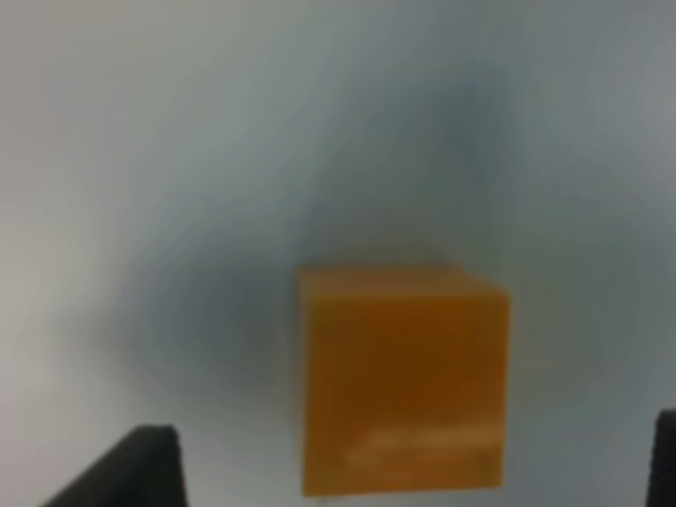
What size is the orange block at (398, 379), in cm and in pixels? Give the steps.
Physical span ≈ 4.0 cm
Edge pixels: (305, 382), (504, 377)
Span in the image = √((504 - 305)² + (382 - 377)²) = 199 px
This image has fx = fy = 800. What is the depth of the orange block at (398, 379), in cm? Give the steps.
Distance from the camera = focal length × physical span / span in the image = 800 × 4.0 / 199 = 16.1 cm
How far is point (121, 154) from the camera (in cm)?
18.0
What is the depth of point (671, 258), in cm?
20.8
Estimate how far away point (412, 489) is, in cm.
15.6
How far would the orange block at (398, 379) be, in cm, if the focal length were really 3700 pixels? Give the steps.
Distance from the camera = focal length × physical span / span in the image = 3700 × 4.0 / 199 = 74.4 cm
